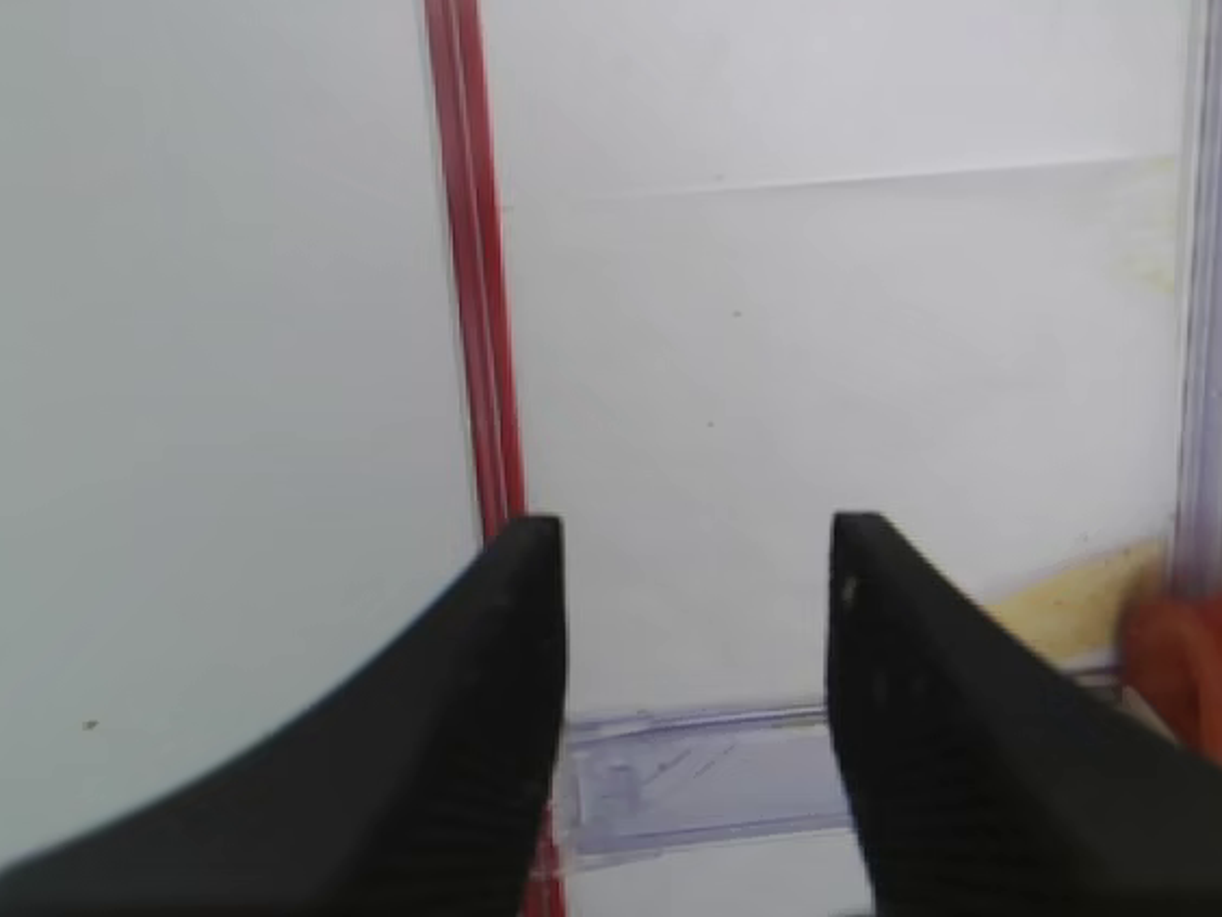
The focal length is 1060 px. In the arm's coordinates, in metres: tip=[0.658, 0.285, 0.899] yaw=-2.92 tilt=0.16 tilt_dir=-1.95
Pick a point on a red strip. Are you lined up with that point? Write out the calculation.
Red strip: at (475, 204)
Spot straight below the gripper: (643, 342)
Error right in the image ≈ -0.036 m
Error up in the image ≈ 0.032 m
Image right, in the arm's axes = (cos(yaw), sin(yaw)) = (cos(-2.92), sin(-2.92)) = (-0.976, -0.220)
Image up, in the arm's axes = (-sin(yaw), cos(yaw)) = (0.220, -0.976)
Move = error right × image right + error up × image up = -0.036 × (-0.976, -0.220) + 0.032 × (0.220, -0.976) = (0.042, -0.023) m
New position = tip + move = (0.658, 0.285) + (0.042, -0.023) = (0.700, 0.262) m
Length of the move = √(0.042² + (-0.023)²) = 0.048 m
Lined up (within 0.02 m)? 0.048 ≥ 0.02, so no
